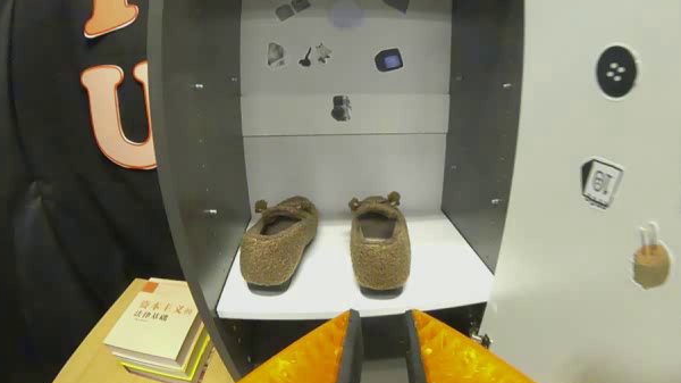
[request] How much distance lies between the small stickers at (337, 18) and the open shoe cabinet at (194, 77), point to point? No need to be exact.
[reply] Roughly 30 cm in a straight line.
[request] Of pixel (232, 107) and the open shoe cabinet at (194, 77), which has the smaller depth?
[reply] It's the open shoe cabinet at (194, 77).
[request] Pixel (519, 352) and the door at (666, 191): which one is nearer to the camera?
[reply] Looks like the door at (666, 191).
